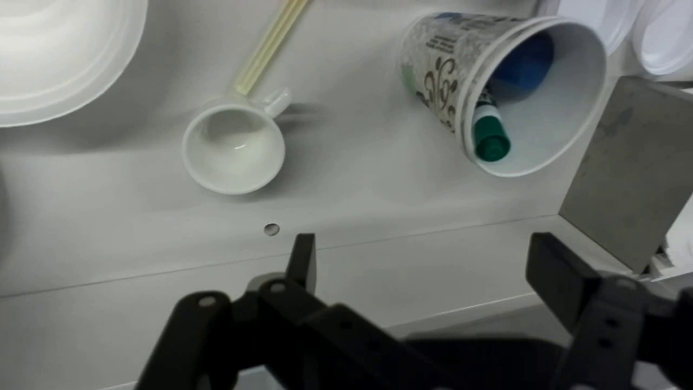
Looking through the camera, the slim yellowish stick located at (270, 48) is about 267 millimetres away.
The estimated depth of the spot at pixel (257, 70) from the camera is 271 millimetres.
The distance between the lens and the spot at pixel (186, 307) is 105 millimetres.
